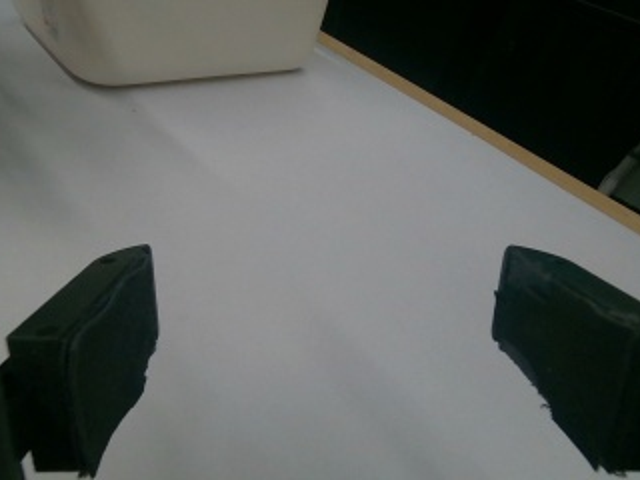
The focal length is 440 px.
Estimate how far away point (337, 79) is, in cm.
45.8
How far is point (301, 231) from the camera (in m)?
0.26
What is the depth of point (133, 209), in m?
0.24
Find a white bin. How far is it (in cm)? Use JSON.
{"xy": [123, 43], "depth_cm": 31.0}
